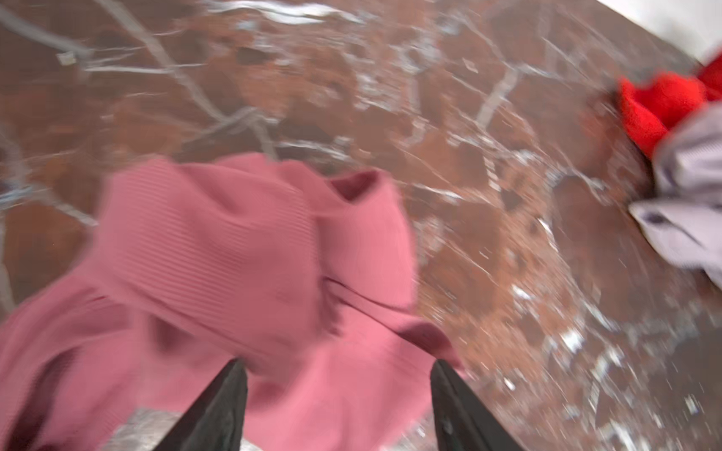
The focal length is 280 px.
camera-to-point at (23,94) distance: 17cm
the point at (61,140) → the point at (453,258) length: 30cm
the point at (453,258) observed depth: 25cm
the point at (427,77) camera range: 26cm
